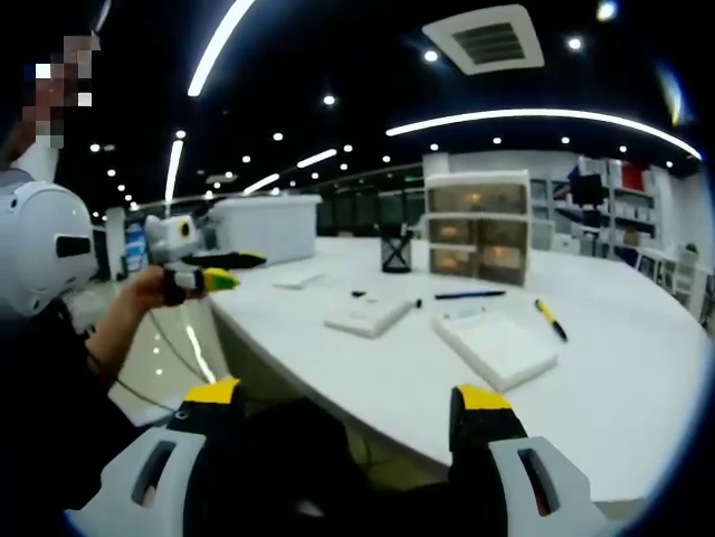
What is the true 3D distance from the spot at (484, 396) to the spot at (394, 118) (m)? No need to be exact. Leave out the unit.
4.49
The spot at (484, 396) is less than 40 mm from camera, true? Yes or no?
No
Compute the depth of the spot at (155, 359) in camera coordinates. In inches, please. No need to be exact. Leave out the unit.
63
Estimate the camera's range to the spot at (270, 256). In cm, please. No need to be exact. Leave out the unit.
82
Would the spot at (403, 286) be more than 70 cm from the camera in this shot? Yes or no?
No
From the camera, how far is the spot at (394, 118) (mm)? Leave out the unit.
3469
